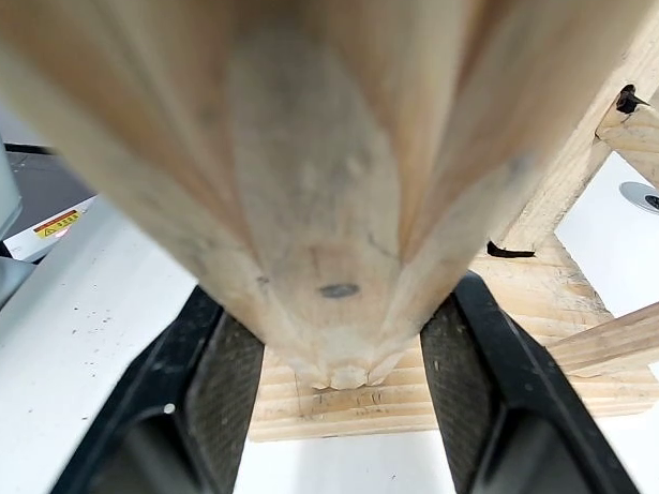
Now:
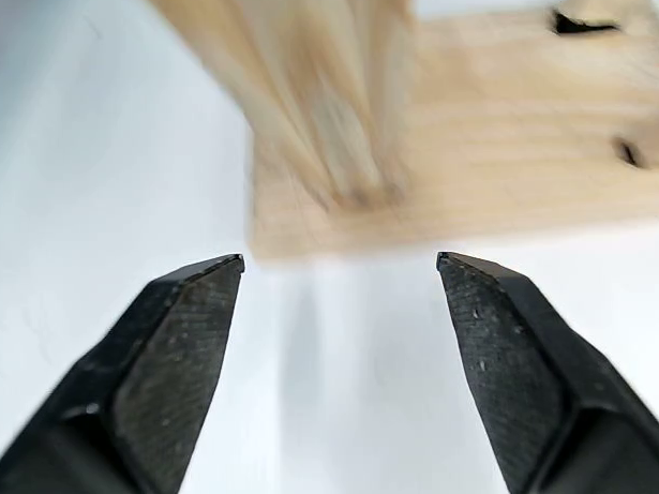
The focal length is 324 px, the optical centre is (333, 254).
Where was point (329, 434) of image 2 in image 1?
out of view
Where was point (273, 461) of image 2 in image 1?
out of view
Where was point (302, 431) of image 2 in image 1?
out of view
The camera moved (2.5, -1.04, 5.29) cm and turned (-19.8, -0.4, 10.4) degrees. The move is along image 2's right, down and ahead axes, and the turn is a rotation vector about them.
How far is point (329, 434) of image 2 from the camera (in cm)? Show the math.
Same point in image 1: out of view, so can't triangulate
Depth ≈ 13.3 cm
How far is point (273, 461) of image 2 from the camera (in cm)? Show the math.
Same point in image 1: out of view, so can't triangulate
Depth ≈ 13.0 cm
